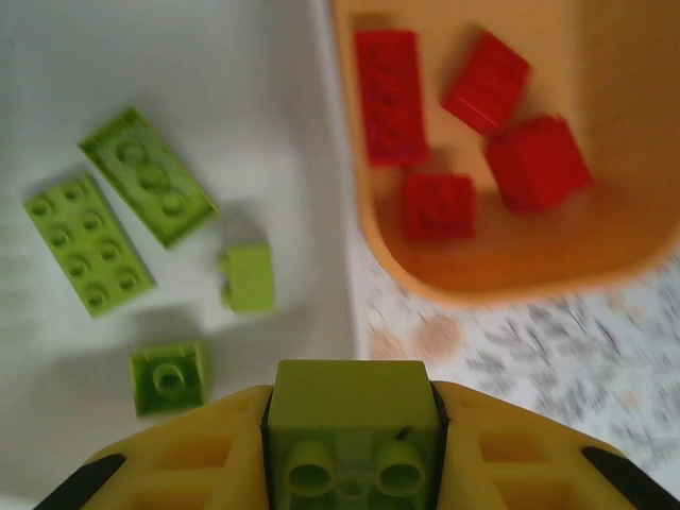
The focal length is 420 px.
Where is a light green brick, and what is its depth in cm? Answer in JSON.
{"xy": [355, 430], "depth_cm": 7.1}
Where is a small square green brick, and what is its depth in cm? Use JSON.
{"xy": [168, 374], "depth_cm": 19.4}
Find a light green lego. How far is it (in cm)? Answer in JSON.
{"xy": [71, 215], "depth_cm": 19.4}
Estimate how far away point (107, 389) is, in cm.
21.1
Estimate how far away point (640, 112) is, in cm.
21.1
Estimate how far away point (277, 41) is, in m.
0.21
